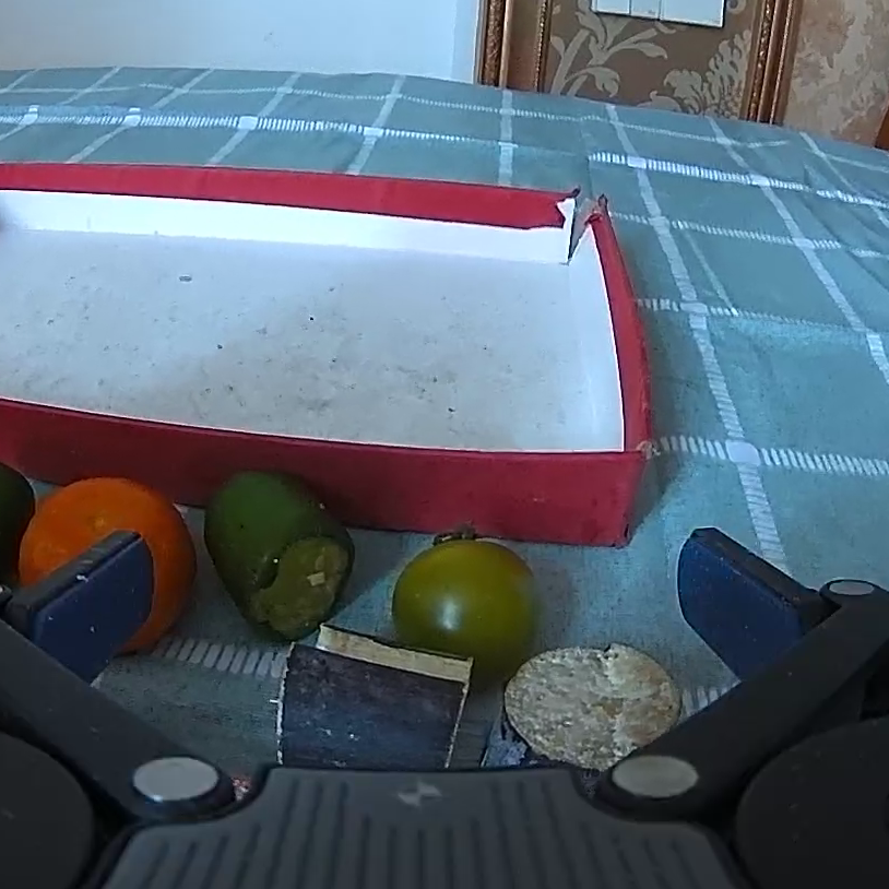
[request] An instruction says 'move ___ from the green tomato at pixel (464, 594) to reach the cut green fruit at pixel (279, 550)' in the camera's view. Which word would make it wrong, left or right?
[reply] Right.
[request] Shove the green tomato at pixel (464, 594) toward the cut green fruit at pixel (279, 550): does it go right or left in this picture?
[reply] Left.
